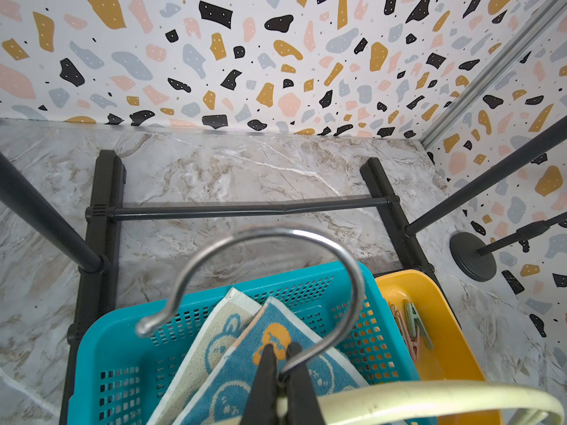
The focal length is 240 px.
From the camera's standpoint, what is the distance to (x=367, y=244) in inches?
20.04

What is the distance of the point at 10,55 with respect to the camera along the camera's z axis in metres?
0.346

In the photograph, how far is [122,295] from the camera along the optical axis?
1.090 feet

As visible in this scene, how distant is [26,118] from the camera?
41.3 cm

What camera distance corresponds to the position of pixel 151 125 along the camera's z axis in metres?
0.496

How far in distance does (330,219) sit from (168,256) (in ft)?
1.052

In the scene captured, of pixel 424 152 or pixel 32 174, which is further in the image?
pixel 424 152

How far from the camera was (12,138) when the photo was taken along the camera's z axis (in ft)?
1.336

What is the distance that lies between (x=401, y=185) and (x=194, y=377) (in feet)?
2.012

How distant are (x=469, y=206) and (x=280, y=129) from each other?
55.0 cm

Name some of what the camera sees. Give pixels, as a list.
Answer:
- cream hanger [421, 396]

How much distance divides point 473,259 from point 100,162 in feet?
2.487

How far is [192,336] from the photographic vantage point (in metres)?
0.318

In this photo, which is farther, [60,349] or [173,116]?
[173,116]

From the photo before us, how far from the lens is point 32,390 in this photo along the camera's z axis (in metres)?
0.260

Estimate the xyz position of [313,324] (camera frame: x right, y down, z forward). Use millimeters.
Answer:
(47, 171, 382)

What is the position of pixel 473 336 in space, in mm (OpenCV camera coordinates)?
(361, 221, 452)

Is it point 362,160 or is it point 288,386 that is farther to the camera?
point 362,160
